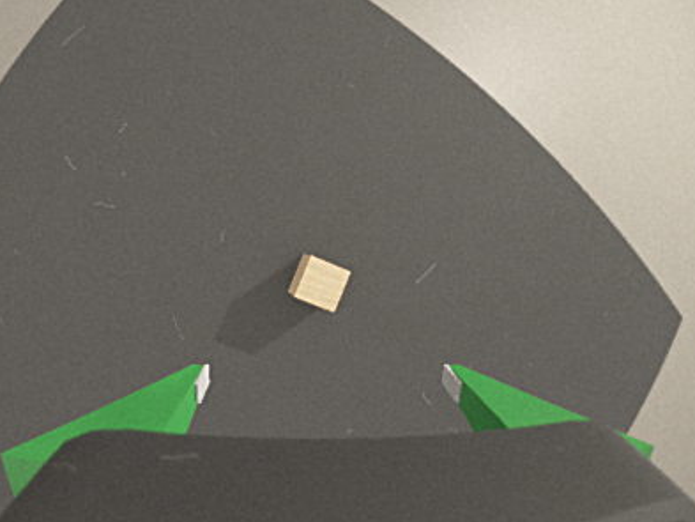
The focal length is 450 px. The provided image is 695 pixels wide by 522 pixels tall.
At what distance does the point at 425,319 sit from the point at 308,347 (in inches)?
3.22

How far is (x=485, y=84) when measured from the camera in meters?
1.260

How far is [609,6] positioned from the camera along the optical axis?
142.2 cm

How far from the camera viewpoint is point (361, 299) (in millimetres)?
288

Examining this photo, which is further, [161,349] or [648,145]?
[648,145]

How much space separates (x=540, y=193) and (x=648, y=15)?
199.3 centimetres

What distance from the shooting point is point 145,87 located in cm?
24.4

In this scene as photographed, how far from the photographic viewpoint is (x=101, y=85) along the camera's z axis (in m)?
0.236

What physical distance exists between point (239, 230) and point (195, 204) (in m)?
0.031

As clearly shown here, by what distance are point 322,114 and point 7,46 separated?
1.198 meters

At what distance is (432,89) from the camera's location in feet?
0.967

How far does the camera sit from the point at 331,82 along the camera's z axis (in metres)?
0.275

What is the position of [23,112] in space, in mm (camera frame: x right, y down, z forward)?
(-203, -98, 222)

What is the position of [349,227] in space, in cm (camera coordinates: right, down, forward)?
(0.1, -2.1, 28.3)

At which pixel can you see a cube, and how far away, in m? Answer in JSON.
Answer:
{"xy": [319, 282], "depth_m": 0.254}

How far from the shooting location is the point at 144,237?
0.249 meters
